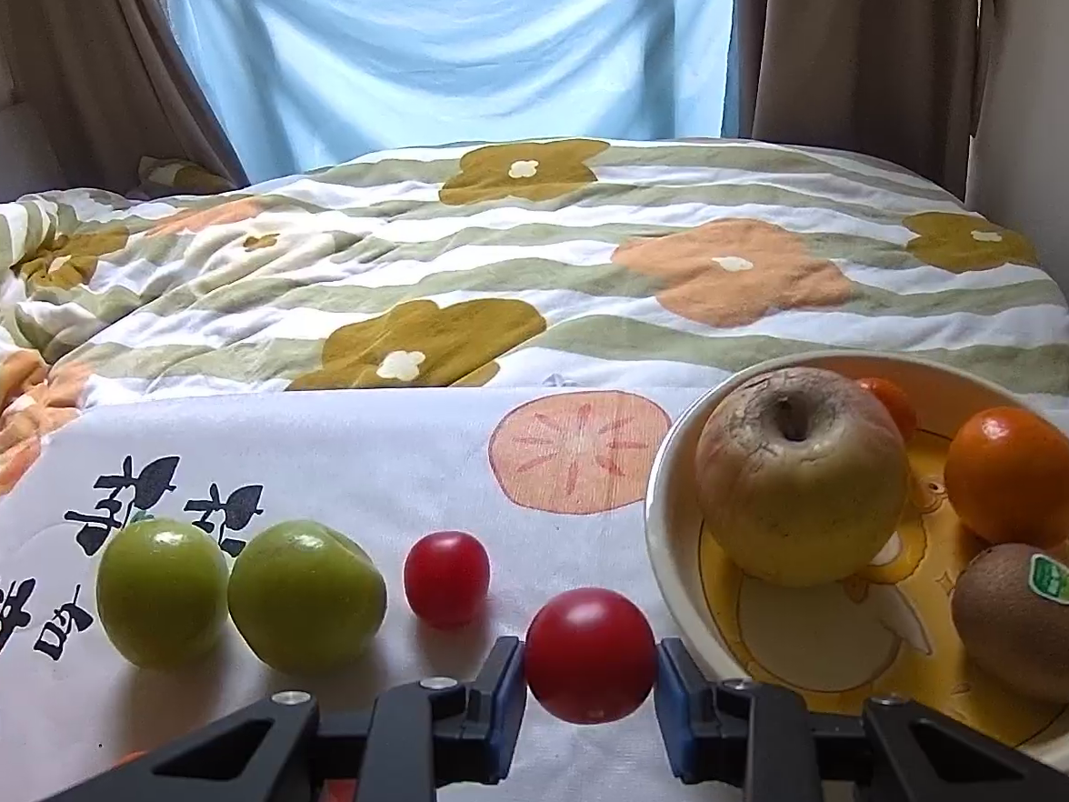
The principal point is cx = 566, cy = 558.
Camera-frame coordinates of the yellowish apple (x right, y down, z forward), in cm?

(6.4, -0.6, 19.4)

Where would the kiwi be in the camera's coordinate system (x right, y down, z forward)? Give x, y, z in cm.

(13.9, 4.1, 17.4)

